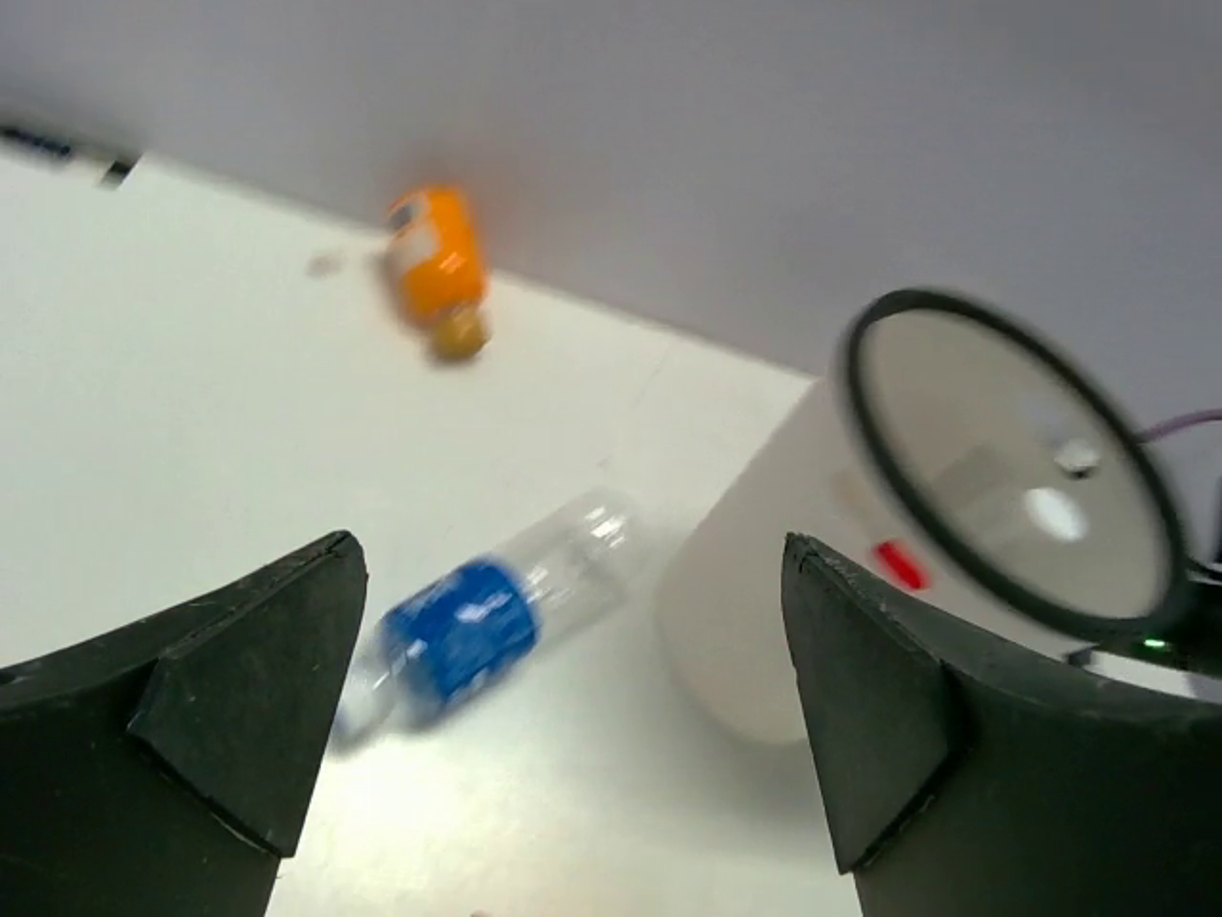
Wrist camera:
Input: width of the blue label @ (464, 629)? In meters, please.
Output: ~0.076 m
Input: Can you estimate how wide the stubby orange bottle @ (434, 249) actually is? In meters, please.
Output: ~0.065 m
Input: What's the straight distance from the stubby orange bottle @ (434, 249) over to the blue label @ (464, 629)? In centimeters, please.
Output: ~28.7 cm
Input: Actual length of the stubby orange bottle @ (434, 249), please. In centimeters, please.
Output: ~12.7 cm
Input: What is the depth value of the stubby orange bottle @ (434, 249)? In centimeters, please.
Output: ~54.1 cm
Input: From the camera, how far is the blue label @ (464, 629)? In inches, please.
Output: ~15.6 in
